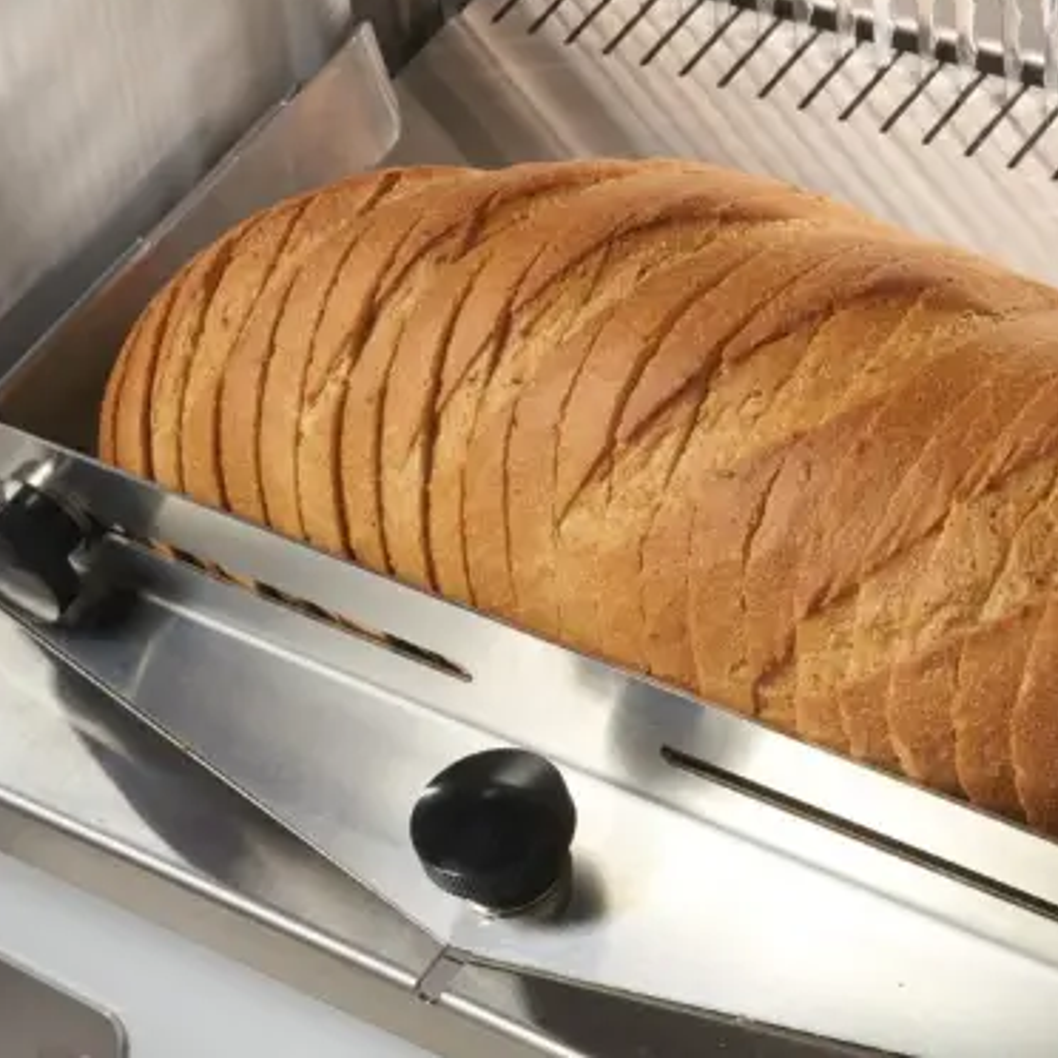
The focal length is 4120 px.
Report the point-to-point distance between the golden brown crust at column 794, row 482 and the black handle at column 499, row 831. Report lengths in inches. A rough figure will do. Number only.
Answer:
4
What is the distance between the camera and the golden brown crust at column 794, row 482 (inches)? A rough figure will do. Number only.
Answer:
35
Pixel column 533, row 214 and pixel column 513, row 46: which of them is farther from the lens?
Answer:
pixel column 513, row 46
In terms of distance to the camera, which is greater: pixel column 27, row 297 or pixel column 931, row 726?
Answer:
pixel column 27, row 297
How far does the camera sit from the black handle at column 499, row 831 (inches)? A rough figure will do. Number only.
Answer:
35
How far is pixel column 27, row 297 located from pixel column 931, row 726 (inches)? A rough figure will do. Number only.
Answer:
11
